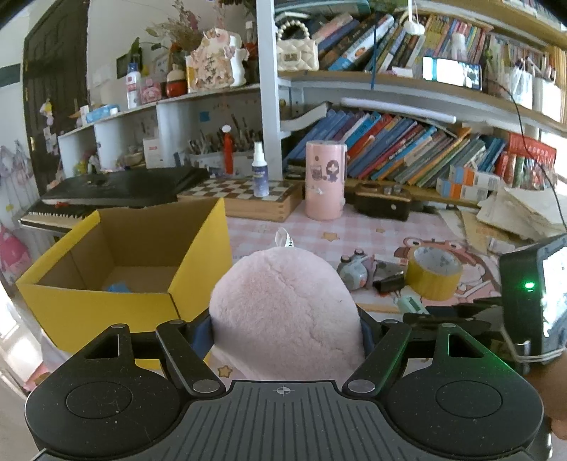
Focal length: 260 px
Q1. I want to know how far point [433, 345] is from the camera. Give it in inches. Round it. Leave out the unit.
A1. 3

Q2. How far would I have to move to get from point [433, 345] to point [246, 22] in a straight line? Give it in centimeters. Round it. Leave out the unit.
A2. 95

